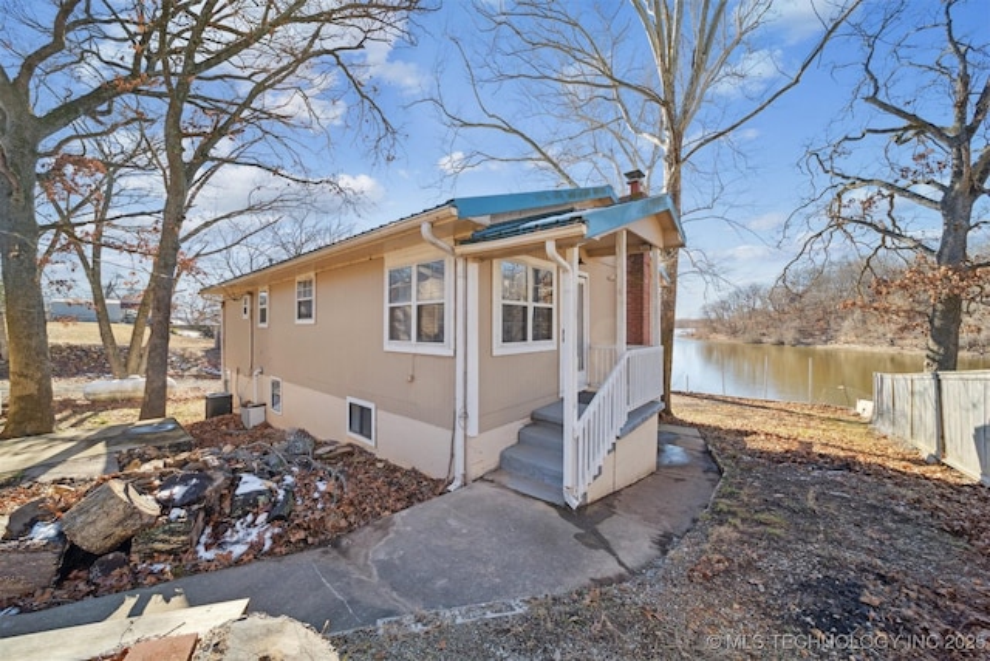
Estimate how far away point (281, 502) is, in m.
4.299
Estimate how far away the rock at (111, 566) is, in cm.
334.3
